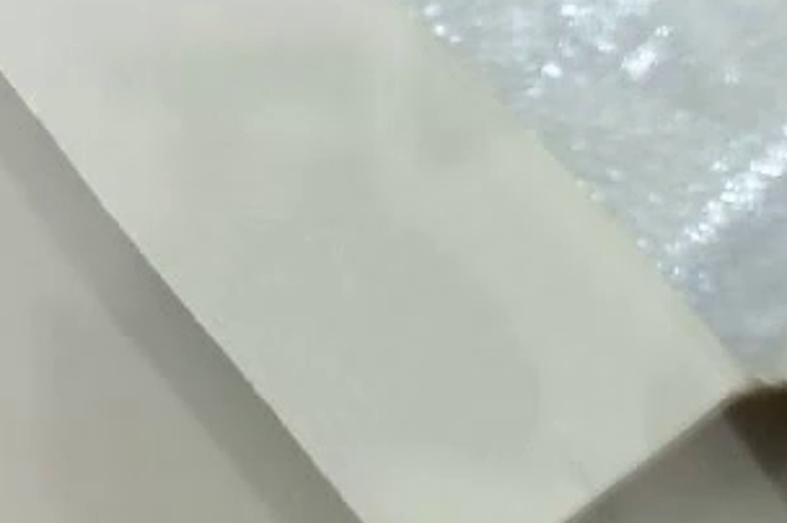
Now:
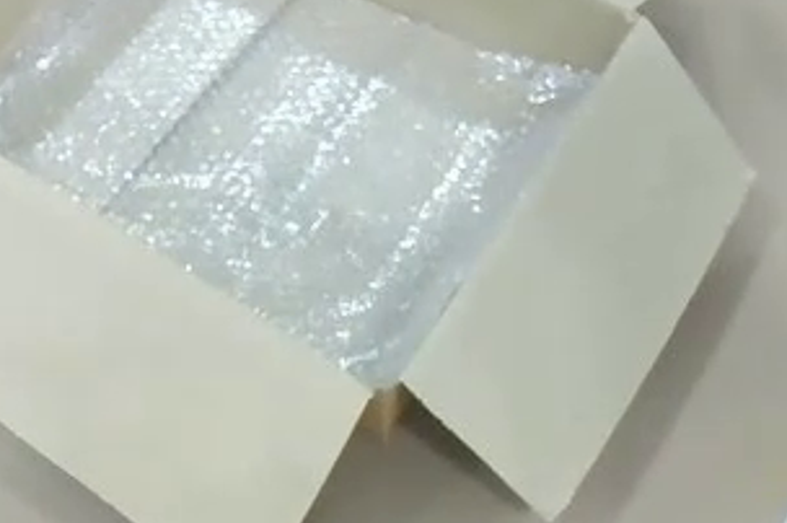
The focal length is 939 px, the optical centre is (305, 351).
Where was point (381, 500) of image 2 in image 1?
[647, 484]
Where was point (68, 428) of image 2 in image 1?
[232, 276]
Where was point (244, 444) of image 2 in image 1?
[512, 388]
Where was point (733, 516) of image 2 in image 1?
out of view
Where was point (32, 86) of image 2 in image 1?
out of view
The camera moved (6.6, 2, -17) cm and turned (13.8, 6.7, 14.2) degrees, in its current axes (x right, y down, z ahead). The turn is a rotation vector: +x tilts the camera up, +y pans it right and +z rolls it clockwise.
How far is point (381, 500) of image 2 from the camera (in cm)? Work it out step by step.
Same point in image 1: (647, 484)
Lens distortion: too large to triangulate
Depth by eye ≈ 49.6 cm
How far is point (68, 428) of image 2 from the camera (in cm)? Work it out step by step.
Same point in image 1: (232, 276)
Lens distortion: small
Corrected for the turn = (232, 276) rotated by (-13.8, -6.7, -14.2) degrees = (131, 537)
Shift in y = 537 - 428 = 109 px
Pixels from centre = 537 - 351 = 186 px
Depth = (focal length × move down - pixels from centre × move ahead) / shift = (939 × 2 - 186 × (-17)) / 109 = (1878 - (-3162)) / 109 = 5040 / 109 = 46.2 cm
